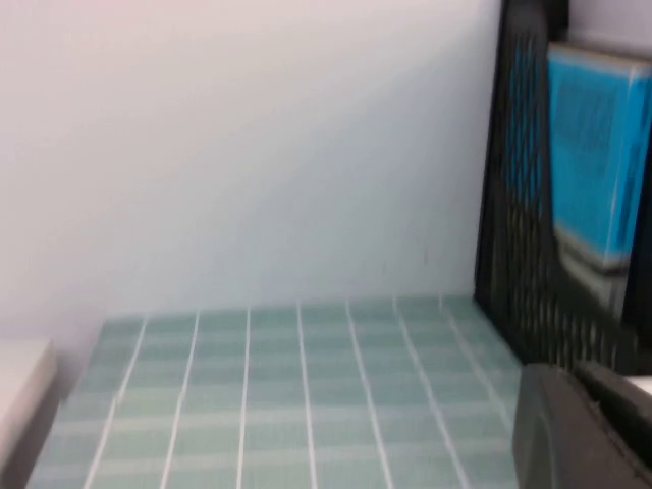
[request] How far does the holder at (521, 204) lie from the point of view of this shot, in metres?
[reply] 0.514 m.
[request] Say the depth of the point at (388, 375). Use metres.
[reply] 0.522 m.
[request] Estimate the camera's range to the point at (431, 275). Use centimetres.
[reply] 63.4 cm.
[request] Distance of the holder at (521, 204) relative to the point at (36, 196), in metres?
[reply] 0.420 m.
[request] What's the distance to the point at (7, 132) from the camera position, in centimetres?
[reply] 52.8 cm.
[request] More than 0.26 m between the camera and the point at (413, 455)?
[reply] Yes.
